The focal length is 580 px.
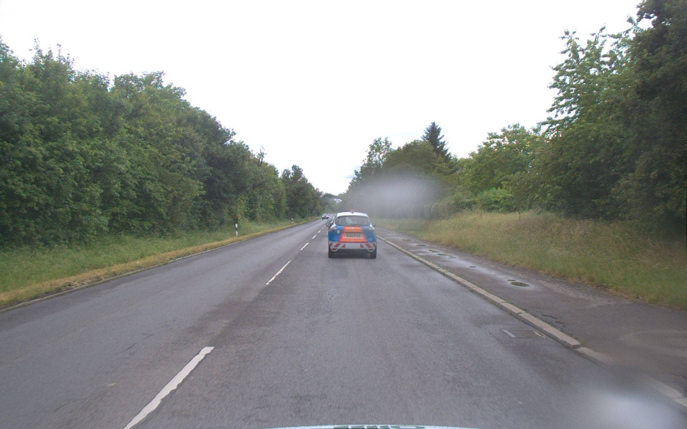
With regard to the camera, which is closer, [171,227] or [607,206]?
[607,206]

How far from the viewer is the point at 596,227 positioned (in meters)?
19.1

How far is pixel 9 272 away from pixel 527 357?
14459 mm

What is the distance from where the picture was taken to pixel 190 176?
37.8m

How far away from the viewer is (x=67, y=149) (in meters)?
20.8

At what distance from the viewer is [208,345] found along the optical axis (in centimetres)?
672

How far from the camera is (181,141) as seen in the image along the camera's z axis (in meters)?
37.3

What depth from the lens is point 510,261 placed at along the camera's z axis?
52.5 ft

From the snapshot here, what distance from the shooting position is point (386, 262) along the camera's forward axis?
18640 mm

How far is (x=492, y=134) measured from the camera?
53.0m

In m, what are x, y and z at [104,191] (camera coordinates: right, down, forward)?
(-10.02, -0.77, 23.64)

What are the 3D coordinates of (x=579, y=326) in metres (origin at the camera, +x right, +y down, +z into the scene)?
(3.03, 1.45, 7.61)

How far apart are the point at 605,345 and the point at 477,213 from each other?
33.3m

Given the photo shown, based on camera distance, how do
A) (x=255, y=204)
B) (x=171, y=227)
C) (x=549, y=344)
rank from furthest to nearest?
(x=255, y=204) → (x=171, y=227) → (x=549, y=344)

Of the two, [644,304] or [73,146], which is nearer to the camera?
[644,304]

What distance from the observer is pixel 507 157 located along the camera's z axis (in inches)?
1948

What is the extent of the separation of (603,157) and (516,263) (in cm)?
723

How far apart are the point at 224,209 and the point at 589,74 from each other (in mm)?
35263

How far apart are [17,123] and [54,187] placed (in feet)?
8.44

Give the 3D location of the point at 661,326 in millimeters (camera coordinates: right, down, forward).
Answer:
(4045, 1426, 7493)

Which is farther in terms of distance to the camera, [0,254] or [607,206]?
[607,206]

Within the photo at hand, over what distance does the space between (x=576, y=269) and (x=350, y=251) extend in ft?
27.4

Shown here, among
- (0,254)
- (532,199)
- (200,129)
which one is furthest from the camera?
(200,129)
